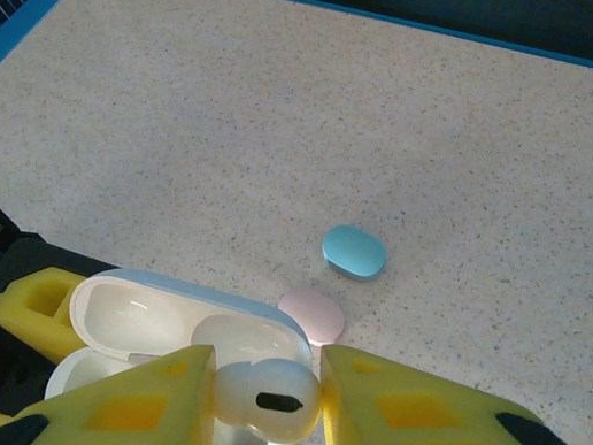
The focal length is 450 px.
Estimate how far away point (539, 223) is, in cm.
42.1
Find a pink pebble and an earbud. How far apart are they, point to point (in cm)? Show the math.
Pink pebble: pixel (320, 316), depth ≈ 38.5 cm
Earbud: pixel (271, 397), depth ≈ 8.4 cm
Offset in the image plane ≈ 7.9 cm
Depth offset = 38.5 - 8.4 = 30.1 cm
Total distance = sqrt(offset in the image plane^2 + depth offset^2) = sqrt(7.9^2 + 30.1^2) = 31.1 cm
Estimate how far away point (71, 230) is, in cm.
49.3
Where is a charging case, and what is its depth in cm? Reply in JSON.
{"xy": [133, 316], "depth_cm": 11.0}
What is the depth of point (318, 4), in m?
0.62
